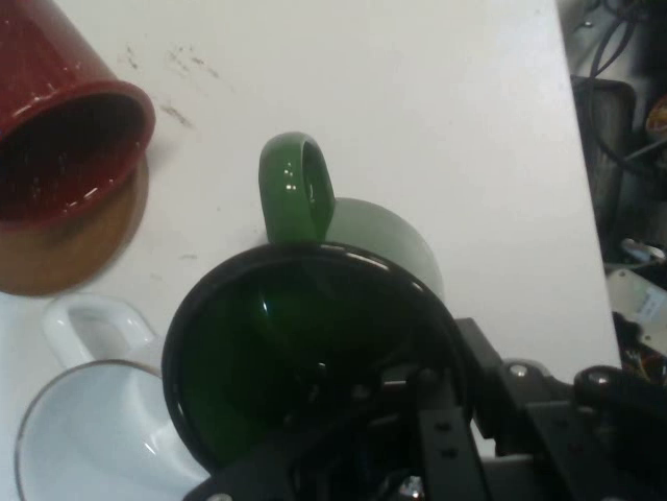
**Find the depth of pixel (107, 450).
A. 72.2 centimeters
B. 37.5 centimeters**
B.

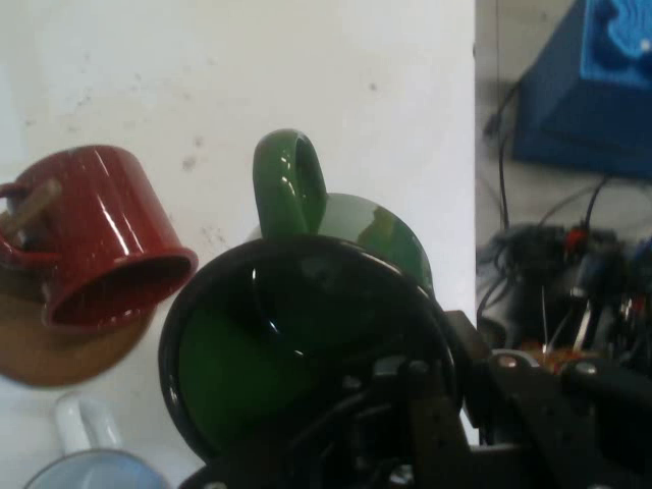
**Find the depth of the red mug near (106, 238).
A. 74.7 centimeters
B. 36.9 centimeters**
B.

